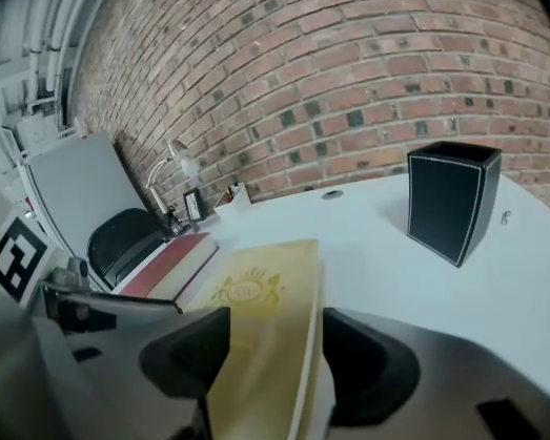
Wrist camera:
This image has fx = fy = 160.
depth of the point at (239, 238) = 15 inches
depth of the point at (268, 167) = 21 inches
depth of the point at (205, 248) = 14 inches
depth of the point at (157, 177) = 29 inches
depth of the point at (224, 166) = 23 inches
